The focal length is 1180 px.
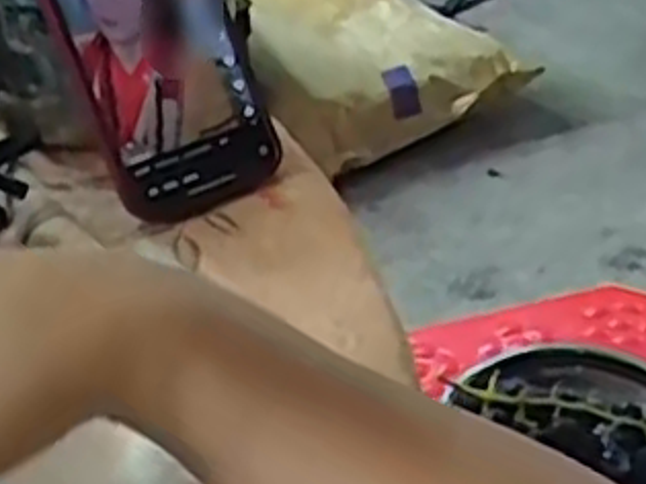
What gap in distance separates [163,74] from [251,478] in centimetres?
26.3

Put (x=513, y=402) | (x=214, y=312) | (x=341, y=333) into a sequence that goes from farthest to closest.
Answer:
1. (x=513, y=402)
2. (x=341, y=333)
3. (x=214, y=312)

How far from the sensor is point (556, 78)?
2.221 m

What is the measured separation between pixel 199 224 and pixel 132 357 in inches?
9.50

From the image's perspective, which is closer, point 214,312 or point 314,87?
point 214,312

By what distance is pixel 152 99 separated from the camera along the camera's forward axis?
0.506 meters

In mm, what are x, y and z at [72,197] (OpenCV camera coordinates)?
(-109, -19, 522)

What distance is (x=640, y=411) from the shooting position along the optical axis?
2.658ft

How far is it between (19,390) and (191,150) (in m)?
0.262

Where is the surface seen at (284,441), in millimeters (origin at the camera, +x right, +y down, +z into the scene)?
(-9, 48, 286)

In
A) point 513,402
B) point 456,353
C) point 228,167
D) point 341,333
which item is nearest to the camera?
point 341,333

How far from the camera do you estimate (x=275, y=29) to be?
2.108 meters

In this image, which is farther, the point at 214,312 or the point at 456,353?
the point at 456,353

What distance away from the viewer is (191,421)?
28.0cm

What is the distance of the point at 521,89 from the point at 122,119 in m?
1.769

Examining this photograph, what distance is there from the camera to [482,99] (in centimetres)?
213.6

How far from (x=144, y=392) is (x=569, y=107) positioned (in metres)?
2.015

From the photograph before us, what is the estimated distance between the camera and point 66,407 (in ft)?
0.877

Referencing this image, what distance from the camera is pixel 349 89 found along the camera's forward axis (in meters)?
2.114

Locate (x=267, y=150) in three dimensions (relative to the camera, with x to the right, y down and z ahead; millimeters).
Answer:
(-25, -41, 530)

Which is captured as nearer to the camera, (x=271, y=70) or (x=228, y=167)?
(x=228, y=167)

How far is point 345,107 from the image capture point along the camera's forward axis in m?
2.078

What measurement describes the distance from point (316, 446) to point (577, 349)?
61.8cm
